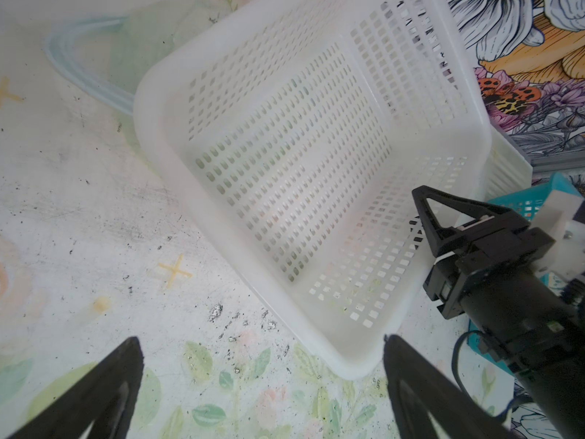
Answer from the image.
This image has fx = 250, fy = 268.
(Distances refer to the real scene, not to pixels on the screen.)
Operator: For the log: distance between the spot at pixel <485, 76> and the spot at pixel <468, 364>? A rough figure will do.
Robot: About 53 cm.
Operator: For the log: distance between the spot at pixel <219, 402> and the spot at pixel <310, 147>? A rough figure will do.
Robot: About 29 cm.
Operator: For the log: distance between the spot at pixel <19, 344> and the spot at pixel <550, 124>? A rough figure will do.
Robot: About 95 cm.
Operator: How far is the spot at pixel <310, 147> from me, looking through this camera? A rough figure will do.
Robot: About 32 cm.
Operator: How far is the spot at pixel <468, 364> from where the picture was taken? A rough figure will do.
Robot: About 52 cm.
